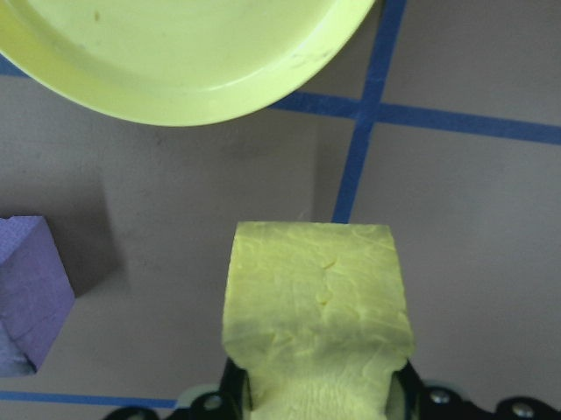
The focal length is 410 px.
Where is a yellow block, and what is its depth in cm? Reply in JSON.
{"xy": [316, 307], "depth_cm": 12.7}
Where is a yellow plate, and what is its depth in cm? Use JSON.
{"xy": [175, 52], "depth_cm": 18.3}
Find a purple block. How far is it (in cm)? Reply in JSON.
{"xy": [27, 297], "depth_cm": 20.5}
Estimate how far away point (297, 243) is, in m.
0.150
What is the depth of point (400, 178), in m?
0.224
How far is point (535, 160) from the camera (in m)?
0.223
